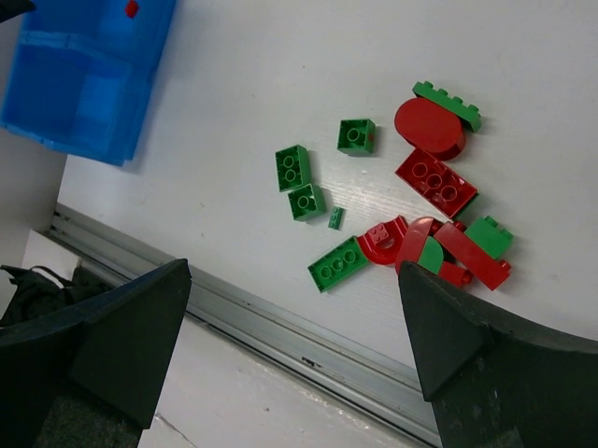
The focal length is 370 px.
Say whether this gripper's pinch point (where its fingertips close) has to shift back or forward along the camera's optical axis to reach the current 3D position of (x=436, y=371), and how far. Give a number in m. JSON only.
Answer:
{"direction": "back", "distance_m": 0.043}

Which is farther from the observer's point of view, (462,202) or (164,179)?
(164,179)

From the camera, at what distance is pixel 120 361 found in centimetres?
9.4

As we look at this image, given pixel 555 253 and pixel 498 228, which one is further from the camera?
pixel 498 228

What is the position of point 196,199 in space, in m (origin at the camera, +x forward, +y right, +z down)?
(0.507, -0.153, -0.031)

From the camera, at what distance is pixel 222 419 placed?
0.441 meters

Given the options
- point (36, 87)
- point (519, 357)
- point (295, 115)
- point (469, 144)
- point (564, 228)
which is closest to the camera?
point (519, 357)

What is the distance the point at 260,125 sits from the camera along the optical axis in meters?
0.461

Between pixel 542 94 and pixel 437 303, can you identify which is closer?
pixel 437 303

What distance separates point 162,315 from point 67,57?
2.103ft

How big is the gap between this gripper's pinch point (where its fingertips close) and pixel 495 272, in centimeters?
20.6

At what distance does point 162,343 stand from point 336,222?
28.1cm

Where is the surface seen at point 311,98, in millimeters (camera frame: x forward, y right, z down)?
(426, 5, -143)

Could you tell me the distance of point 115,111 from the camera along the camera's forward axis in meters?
0.534

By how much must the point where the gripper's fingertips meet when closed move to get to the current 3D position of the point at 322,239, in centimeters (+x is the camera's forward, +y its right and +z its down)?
(25.1, 2.3, 0.1)

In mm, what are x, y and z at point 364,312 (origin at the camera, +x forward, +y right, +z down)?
(368, 58, 91)

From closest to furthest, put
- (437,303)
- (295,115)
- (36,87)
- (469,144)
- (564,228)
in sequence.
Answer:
(437,303), (564,228), (469,144), (295,115), (36,87)

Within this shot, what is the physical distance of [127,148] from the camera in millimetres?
565

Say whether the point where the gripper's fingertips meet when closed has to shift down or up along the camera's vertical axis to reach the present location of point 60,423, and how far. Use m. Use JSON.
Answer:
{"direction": "down", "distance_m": 0.022}

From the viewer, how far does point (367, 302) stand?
368mm

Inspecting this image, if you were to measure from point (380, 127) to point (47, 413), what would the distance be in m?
0.360

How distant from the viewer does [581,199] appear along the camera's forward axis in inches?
11.28

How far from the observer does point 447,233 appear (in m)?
0.305

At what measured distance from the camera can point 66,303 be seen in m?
0.505

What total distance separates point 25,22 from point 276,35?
444mm

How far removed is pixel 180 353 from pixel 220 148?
0.913 ft

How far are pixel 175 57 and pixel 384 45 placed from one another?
1.123ft
